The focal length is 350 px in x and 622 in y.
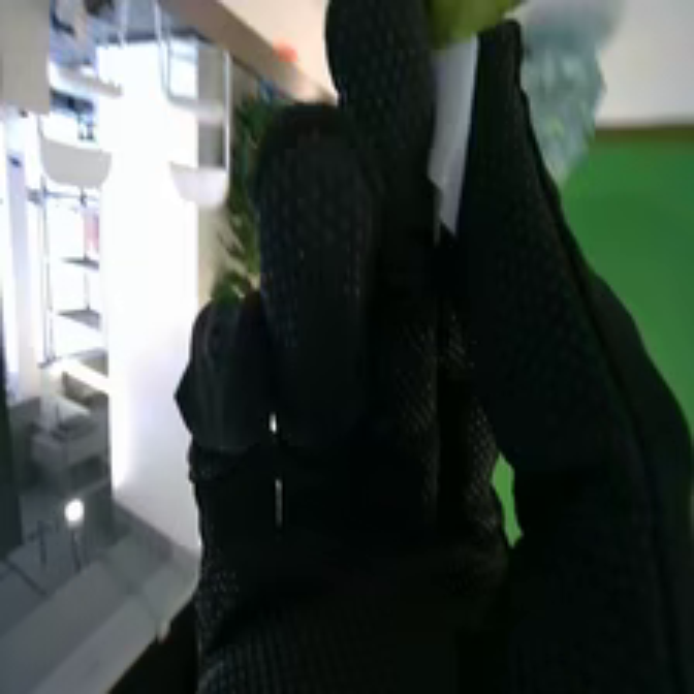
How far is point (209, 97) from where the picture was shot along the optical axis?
2435 millimetres

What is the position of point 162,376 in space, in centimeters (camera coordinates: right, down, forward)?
(-153.9, 14.8, 285.5)

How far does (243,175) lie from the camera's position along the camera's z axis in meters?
2.621

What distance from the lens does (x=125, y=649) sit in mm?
2646

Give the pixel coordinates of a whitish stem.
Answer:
(453, 131)

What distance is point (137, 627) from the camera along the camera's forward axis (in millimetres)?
2773

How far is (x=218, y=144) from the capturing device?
2476 millimetres

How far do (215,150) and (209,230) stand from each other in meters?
0.353

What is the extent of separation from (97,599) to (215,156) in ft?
7.546

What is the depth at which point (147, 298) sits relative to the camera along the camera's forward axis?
110.79 inches

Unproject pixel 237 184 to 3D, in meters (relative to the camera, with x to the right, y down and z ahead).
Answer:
(-0.858, -0.681, 2.641)

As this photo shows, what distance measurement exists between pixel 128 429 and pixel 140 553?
2.371ft

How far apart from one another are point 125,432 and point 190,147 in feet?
5.163

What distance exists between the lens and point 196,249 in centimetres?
260.5

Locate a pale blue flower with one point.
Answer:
(565, 91)

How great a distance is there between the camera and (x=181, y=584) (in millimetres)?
3086
